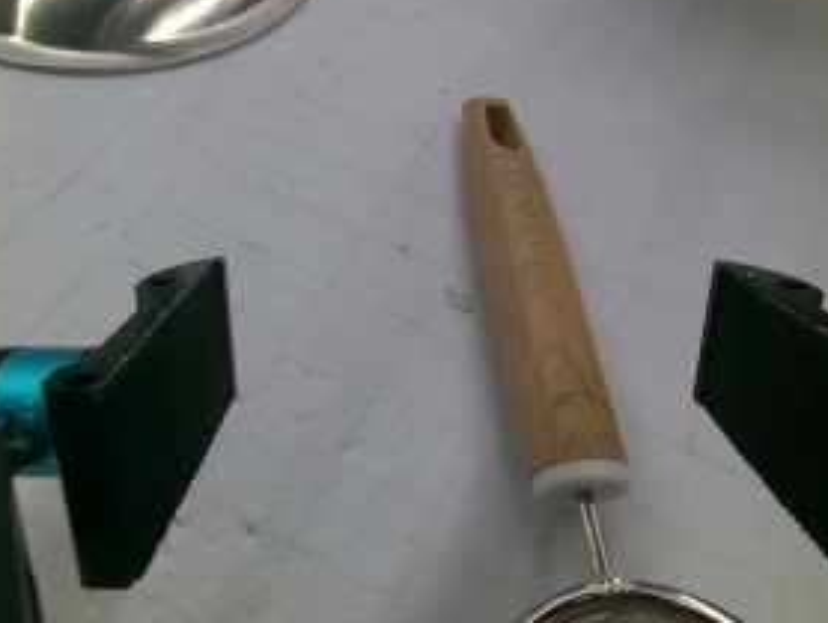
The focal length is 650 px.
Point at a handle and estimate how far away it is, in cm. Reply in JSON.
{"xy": [576, 451], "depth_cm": 12.7}
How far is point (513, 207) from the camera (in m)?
0.171
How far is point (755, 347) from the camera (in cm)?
8.7
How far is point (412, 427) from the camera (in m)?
0.147
